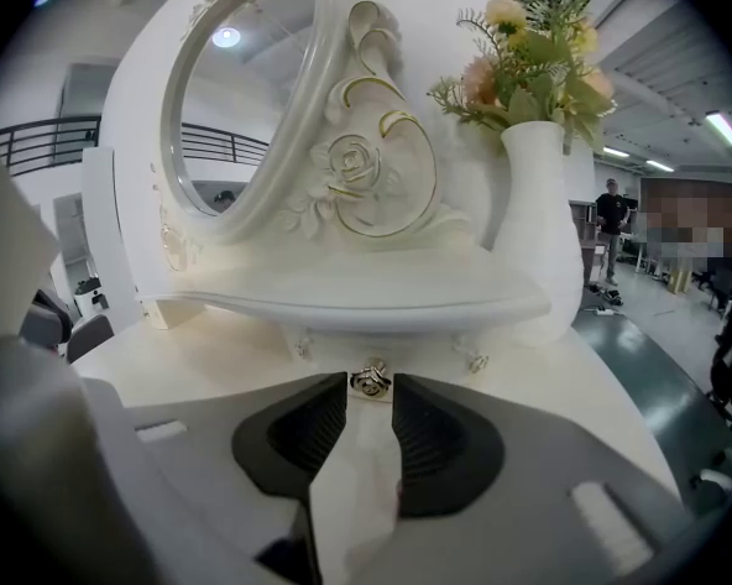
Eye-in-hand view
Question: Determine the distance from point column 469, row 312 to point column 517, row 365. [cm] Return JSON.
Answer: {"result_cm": 12}

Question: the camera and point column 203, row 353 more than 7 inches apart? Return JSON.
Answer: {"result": true}

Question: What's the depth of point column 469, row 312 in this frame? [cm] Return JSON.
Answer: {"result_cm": 8}

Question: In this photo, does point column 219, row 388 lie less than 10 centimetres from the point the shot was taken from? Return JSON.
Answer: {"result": false}

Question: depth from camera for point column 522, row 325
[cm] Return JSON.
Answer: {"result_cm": 15}

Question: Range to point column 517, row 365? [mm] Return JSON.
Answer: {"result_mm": 139}

